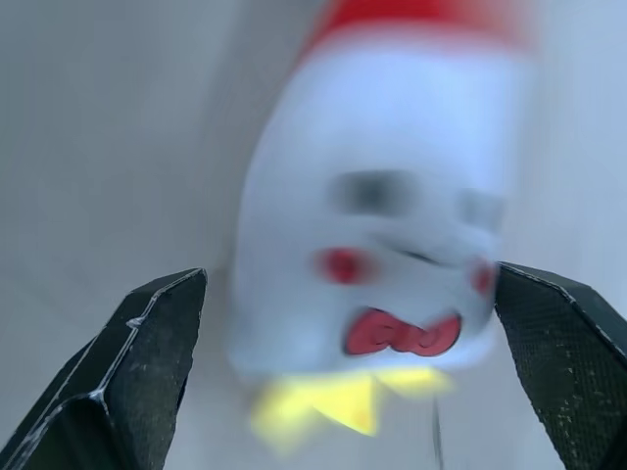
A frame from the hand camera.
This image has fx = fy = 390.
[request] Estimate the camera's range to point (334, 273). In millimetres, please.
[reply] 81 millimeters.
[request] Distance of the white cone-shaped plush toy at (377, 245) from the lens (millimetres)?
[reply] 81 millimeters.
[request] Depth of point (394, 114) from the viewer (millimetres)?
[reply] 78 millimeters.
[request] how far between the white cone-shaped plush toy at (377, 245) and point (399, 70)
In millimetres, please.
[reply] 36 millimeters.
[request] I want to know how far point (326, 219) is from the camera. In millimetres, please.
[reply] 81 millimeters.
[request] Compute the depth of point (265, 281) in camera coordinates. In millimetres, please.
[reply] 86 millimeters.
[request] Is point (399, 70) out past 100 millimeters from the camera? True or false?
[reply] False.
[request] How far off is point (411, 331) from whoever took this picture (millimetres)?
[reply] 84 millimeters.
